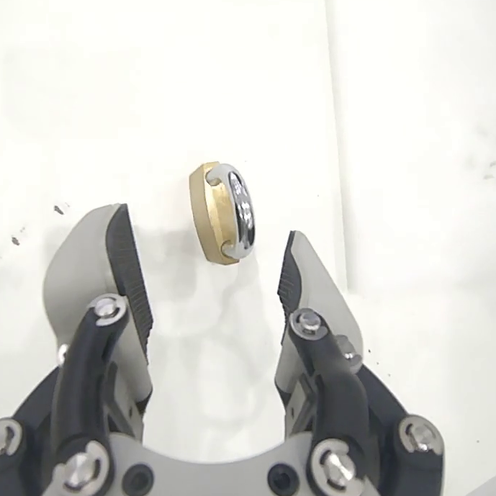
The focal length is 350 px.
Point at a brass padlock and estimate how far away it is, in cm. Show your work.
Position in the image: (222, 212)
Endpoints: (214, 162), (232, 263)
Size in pixels = sqrt((232 - 214)^2 + (263 - 162)^2) = 103 px
True size: about 4.3 cm
Distance = focal length * true size / size in pixels = 350 * 4.3 / 103 = 14.6 cm
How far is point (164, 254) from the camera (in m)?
0.171
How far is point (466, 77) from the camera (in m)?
0.213
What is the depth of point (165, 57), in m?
0.168
